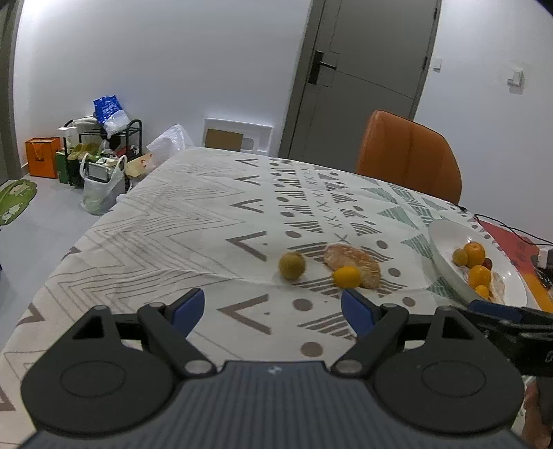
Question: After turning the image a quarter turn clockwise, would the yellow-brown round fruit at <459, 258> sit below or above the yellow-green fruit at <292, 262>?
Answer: Below

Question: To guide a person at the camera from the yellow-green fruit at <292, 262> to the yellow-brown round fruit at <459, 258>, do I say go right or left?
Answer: Right

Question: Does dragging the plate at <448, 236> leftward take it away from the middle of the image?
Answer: No

